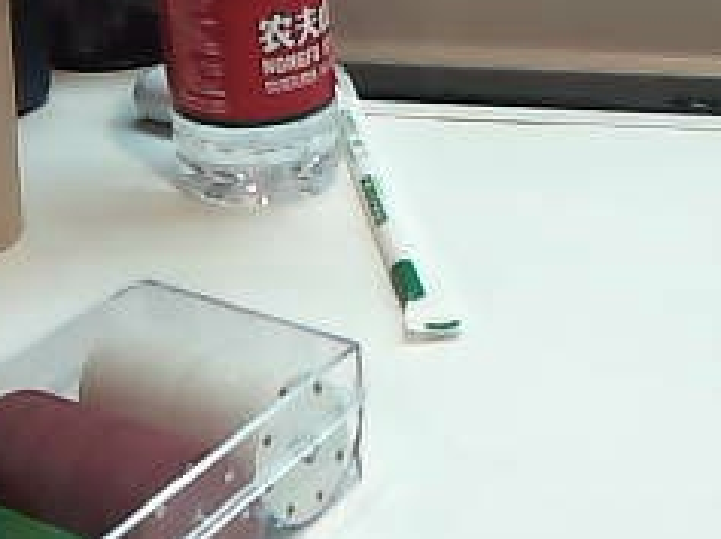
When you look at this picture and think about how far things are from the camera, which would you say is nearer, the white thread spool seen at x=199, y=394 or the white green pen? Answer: white thread spool
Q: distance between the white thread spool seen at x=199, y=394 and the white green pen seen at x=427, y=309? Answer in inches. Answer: 4.8
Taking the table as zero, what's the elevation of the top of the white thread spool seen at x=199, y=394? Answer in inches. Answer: 1.5
